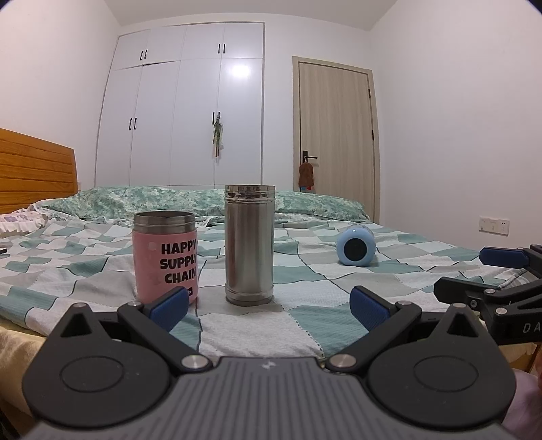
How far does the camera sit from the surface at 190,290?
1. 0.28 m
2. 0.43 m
1
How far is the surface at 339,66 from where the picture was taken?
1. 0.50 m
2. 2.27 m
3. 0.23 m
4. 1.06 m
2
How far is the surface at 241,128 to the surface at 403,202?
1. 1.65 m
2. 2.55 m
1
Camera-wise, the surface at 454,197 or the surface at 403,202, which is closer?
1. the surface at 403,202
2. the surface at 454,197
2
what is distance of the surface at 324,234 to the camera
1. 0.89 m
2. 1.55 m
1
